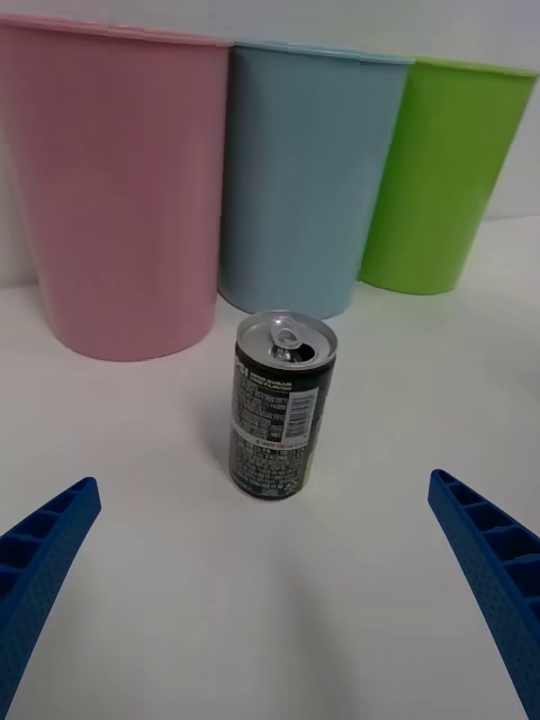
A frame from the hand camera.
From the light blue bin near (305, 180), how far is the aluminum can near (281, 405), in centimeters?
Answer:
I get 22.0 centimetres.
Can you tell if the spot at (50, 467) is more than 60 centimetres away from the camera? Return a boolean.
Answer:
false
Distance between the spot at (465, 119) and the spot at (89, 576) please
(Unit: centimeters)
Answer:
My estimate is 46.5 centimetres.
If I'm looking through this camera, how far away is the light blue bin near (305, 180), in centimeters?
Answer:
Close to 35.8 centimetres.
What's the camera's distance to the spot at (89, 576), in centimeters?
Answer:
Roughly 22.1 centimetres from the viewpoint.
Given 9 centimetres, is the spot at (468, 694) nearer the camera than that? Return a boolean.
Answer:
false
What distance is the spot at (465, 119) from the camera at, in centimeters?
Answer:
Maybe 40.3 centimetres.
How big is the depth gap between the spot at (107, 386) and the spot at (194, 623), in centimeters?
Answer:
13.8 centimetres, approximately.
